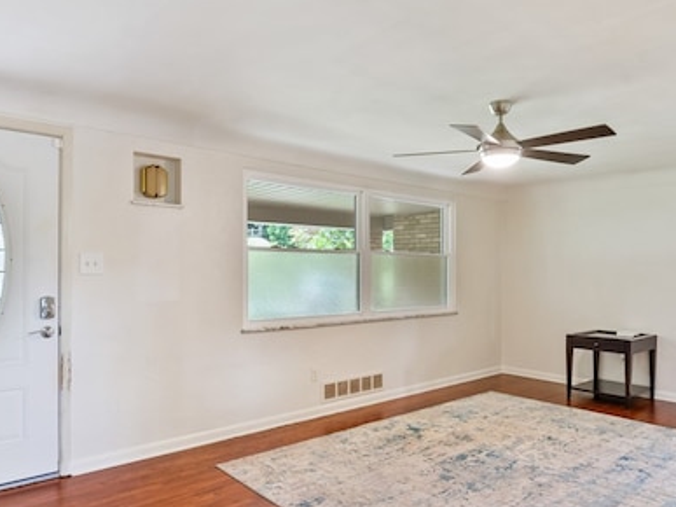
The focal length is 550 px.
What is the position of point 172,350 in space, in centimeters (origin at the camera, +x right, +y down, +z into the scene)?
(-120, 71, 400)

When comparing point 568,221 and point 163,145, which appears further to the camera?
point 568,221

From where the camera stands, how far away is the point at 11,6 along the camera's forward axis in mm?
2250

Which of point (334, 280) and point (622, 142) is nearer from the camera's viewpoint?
point (622, 142)

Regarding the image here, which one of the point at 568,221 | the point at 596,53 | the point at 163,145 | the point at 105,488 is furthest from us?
the point at 568,221

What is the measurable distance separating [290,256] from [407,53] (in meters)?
2.48

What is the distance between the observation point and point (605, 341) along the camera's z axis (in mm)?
5192

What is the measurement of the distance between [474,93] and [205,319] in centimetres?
250

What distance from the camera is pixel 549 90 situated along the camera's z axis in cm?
313

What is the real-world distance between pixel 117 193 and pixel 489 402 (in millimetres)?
3763

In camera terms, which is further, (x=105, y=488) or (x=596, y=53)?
(x=105, y=488)

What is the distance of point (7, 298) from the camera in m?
3.29

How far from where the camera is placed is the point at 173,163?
4.10 meters

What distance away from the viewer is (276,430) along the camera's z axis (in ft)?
14.5

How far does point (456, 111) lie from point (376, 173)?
186 centimetres

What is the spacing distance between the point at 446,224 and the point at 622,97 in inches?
122

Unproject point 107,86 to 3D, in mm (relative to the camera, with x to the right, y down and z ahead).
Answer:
(-1314, -950, 3200)

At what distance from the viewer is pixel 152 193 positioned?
392 centimetres

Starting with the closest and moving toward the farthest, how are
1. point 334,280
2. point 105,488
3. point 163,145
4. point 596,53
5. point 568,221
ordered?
1. point 596,53
2. point 105,488
3. point 163,145
4. point 334,280
5. point 568,221

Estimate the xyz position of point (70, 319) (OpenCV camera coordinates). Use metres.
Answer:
(-1.70, 0.42, 3.53)

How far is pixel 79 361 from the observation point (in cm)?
356

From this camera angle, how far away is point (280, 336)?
4644mm

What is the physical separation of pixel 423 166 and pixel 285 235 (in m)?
1.60
